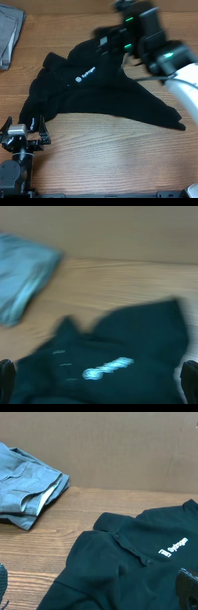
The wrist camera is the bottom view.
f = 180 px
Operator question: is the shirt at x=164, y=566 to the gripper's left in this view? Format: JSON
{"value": false}
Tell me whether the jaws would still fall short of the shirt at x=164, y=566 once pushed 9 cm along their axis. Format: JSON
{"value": true}
